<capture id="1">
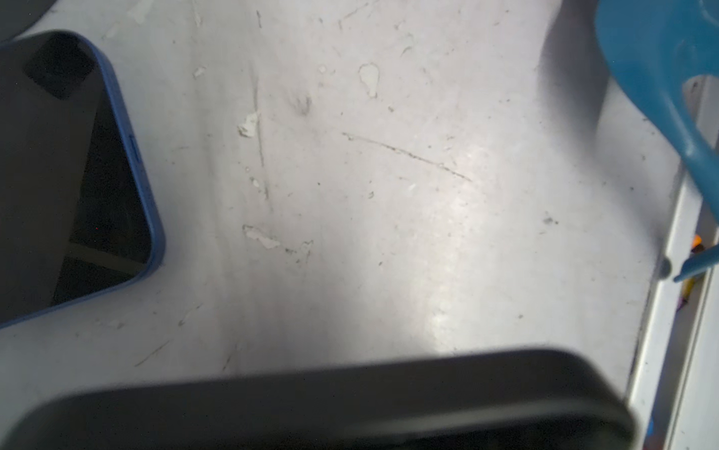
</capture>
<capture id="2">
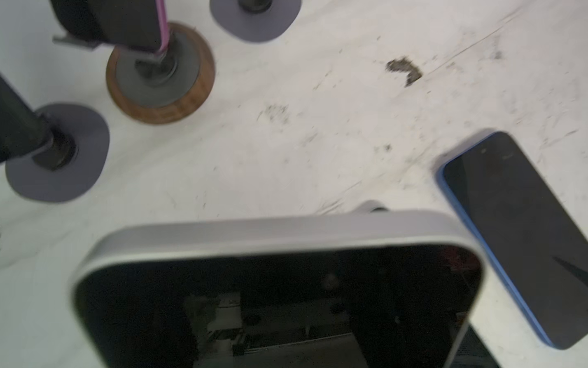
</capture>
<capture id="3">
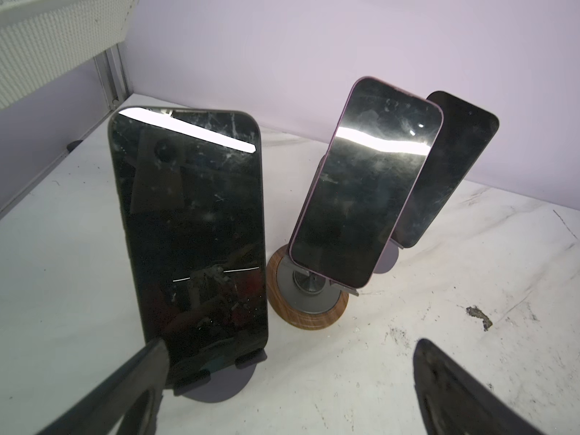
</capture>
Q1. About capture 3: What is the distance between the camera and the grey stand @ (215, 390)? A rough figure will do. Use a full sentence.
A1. From the lens, the grey stand @ (215, 390) is about 8 inches away.

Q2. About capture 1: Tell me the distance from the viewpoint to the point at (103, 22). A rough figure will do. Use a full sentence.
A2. The point at (103, 22) sits 4 inches from the camera.

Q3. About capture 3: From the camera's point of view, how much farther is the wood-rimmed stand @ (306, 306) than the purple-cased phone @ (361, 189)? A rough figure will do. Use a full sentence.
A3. The additional distance from the camera to the wood-rimmed stand @ (306, 306), beyond the purple-cased phone @ (361, 189), is 2 inches.

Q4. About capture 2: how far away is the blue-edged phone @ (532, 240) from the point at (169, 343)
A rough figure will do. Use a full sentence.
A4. The point at (169, 343) and the blue-edged phone @ (532, 240) sit about 10 inches from each other.

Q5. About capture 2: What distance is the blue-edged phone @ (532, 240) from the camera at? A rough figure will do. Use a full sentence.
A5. The distance from the camera to the blue-edged phone @ (532, 240) comes out to 8 inches.

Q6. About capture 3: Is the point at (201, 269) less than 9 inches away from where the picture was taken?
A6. yes

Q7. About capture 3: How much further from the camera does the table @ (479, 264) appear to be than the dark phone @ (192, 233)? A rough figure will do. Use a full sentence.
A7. The offset in depth of the table @ (479, 264) relative to the dark phone @ (192, 233) is 9 inches.

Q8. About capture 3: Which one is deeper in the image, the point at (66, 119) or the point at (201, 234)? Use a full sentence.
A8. When the point at (201, 234) and the point at (66, 119) are compared by camera distance, the farther is the point at (66, 119).

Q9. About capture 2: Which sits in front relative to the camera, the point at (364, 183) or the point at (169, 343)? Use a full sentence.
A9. Of the point at (364, 183) and the point at (169, 343), the lower depth value goes to the point at (169, 343).

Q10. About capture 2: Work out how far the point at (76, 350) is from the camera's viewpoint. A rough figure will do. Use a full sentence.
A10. Along the camera's viewing axis, the point at (76, 350) is 8 inches out.

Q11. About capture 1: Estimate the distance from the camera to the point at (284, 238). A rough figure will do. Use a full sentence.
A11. The distance from the camera to the point at (284, 238) comes out to 4 inches.

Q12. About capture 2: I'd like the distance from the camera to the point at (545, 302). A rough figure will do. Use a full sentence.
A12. The point at (545, 302) has a depth from the camera of 8 inches.

